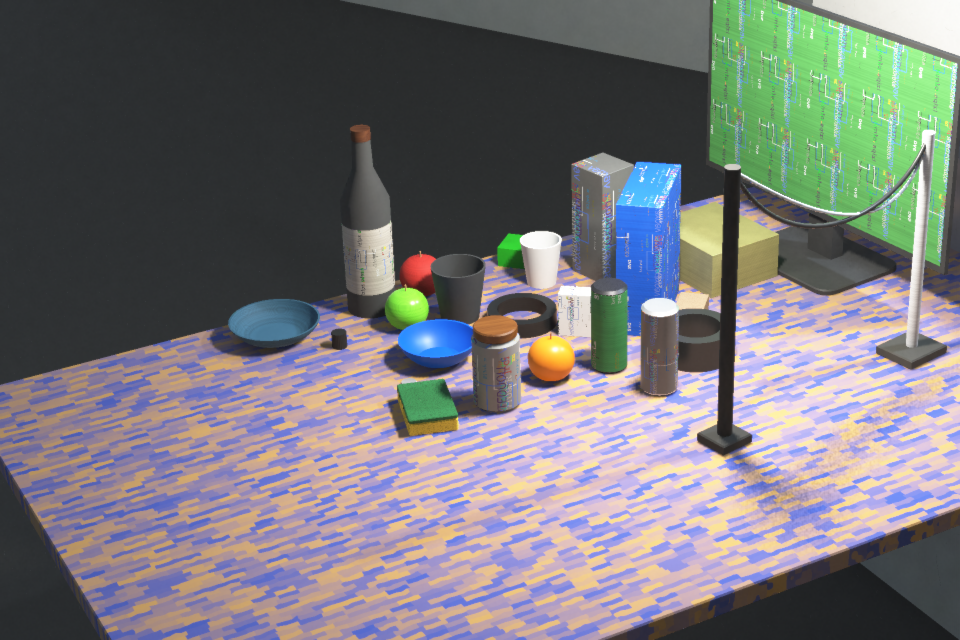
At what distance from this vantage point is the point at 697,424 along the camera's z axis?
2.572 metres

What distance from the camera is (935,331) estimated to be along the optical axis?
2790 millimetres

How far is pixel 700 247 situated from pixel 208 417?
817 mm

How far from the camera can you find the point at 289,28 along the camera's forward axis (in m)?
6.455

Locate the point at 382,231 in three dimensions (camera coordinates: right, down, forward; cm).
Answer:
(-14.9, -13.5, 283.5)

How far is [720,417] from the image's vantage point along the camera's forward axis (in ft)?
8.207

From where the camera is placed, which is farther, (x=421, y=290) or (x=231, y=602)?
(x=421, y=290)

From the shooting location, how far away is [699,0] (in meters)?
5.827

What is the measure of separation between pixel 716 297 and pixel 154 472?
36.89 inches

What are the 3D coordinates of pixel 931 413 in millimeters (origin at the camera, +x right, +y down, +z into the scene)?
(625, 130, 2577)

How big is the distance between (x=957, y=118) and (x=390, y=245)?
2.830ft

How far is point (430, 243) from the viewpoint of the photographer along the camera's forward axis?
4843 mm

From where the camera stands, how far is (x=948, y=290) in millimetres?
2909

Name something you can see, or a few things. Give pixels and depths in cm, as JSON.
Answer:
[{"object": "box", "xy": [649, 236], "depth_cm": 272.8}, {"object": "jar", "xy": [496, 364], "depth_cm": 257.7}]

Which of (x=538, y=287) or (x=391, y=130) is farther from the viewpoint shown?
(x=391, y=130)

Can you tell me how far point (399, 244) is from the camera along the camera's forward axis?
4844 mm

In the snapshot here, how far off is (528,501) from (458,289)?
0.504 meters

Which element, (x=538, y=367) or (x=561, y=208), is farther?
(x=561, y=208)
